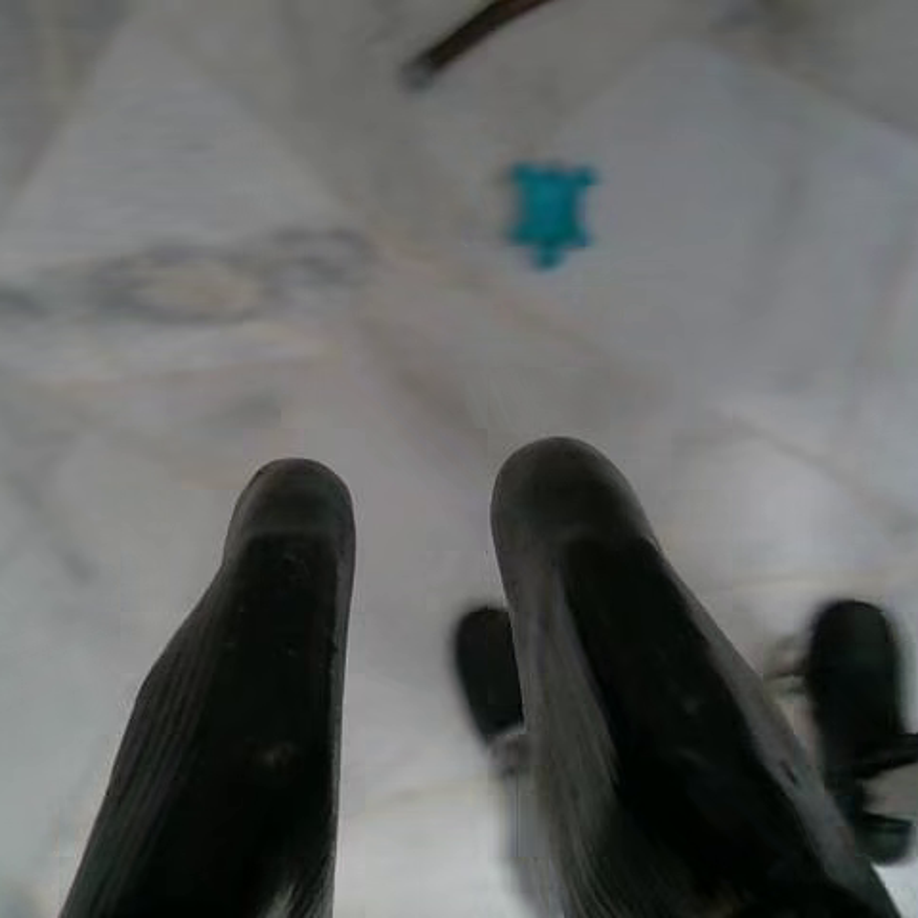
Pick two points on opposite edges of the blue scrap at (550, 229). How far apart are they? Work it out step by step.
Actual size: about 9.1 cm
Edges: (548, 268), (555, 165)
Apparent size = sqrt((555 - 548)^2 + (268 - 165)^2) = 103 px
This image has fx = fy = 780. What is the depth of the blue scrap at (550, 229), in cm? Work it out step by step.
Distance from the camera = focal length * actual size / apparent size = 780 * 9.1 / 103 = 68.9 cm
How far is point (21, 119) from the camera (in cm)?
80.4
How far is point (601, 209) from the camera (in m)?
0.67
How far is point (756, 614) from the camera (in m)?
0.62
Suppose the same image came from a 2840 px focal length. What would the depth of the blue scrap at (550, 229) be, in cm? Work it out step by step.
Distance from the camera = focal length * actual size / apparent size = 2840 * 9.1 / 103 = 250.9 cm
